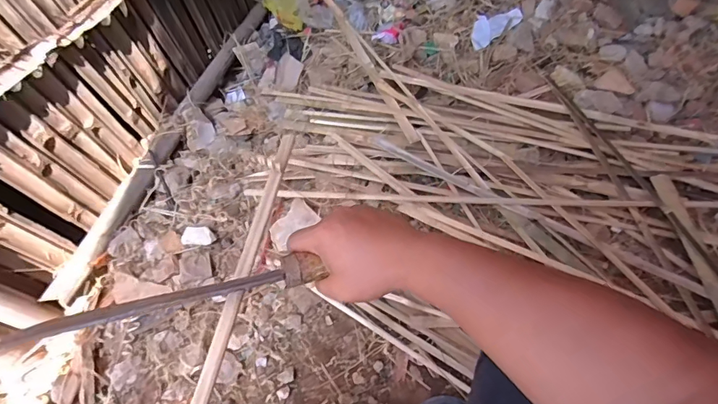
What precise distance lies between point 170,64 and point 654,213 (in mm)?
1126

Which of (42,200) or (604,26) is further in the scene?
(604,26)

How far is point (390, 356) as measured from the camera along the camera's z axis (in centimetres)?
78.0

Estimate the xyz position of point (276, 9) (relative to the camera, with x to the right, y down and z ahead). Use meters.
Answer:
(-0.246, -0.582, 1.265)

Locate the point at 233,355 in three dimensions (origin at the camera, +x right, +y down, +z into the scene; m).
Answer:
(-0.229, 0.282, 0.804)

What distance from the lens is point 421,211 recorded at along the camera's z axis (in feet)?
2.82

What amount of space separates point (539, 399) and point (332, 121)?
79.3 centimetres

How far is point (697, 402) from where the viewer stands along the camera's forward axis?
0.25 m

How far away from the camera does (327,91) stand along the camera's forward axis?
104.1 cm

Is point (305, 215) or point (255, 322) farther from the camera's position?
point (305, 215)

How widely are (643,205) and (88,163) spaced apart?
1104 millimetres

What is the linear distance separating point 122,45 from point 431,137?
0.69 meters

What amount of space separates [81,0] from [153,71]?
20.2cm

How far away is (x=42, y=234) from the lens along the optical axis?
2.651 feet

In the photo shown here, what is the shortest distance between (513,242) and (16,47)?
0.94 metres

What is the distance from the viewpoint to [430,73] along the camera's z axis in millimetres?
1115

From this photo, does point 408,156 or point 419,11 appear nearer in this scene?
point 408,156

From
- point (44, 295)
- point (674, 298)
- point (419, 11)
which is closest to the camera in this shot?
point (674, 298)

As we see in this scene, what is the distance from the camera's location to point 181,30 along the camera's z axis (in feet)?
3.47

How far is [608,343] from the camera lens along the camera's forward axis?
11.10 inches

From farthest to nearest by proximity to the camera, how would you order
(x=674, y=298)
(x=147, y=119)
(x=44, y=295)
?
(x=147, y=119) > (x=44, y=295) > (x=674, y=298)

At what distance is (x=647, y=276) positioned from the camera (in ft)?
2.46

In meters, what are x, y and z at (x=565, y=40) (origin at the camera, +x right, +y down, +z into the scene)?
(0.580, -0.454, 1.121)
